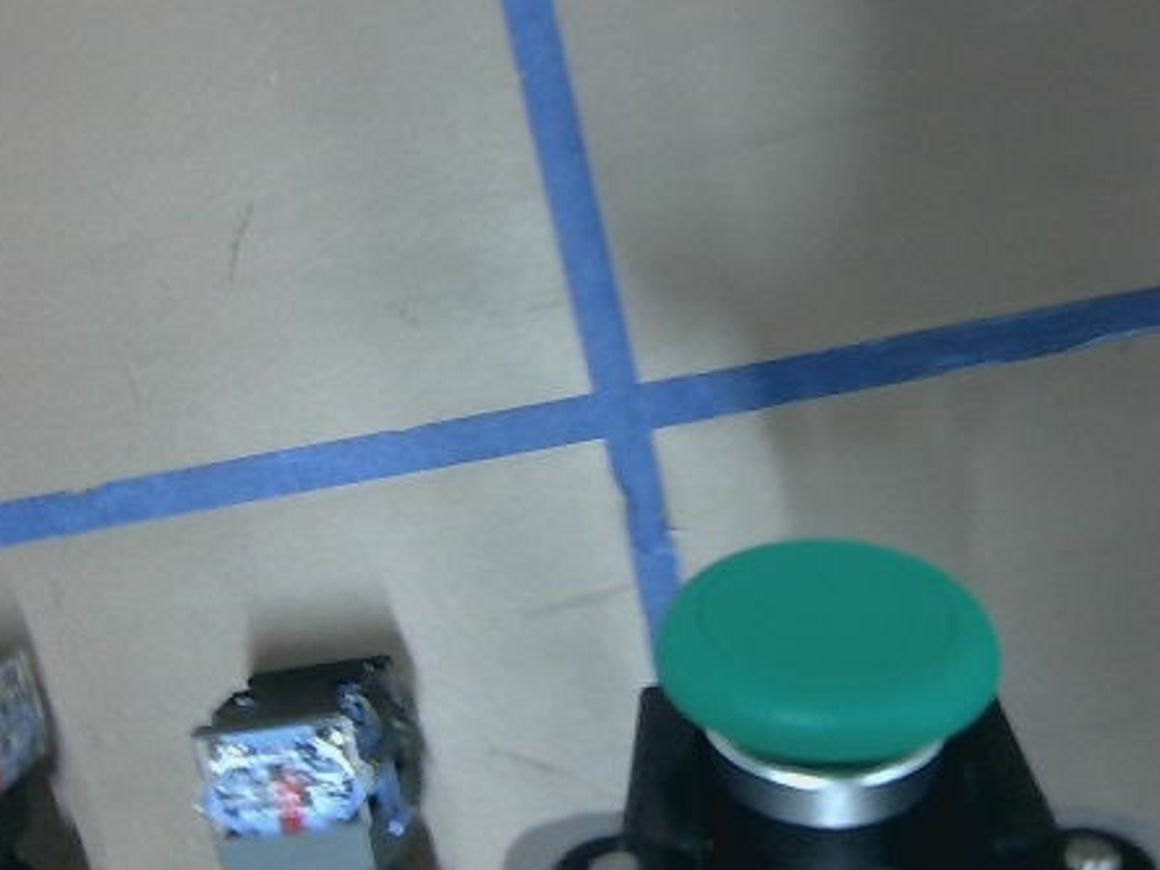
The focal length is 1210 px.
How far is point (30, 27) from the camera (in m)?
0.243
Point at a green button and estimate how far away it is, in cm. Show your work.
Location: (813, 649)
Edges: (659, 654), (999, 654)
Span in the image = 999 − 659 = 340 px
Actual span ≈ 3.9 cm
Distance = focal length × actual span / span in the image = 1210 × 3.9 / 340 = 13.9 cm
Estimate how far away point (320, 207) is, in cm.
24.9
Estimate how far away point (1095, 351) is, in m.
0.250
